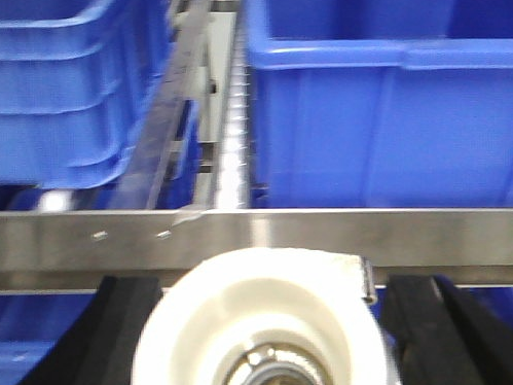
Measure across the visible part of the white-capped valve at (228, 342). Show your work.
Actual span: about 4.7 cm
Opposite edges: (138, 342), (385, 342)
Apparent span = 385 - 138 = 247 px
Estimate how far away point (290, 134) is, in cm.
43.5
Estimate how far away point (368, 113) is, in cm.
41.9
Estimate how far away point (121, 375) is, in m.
0.087
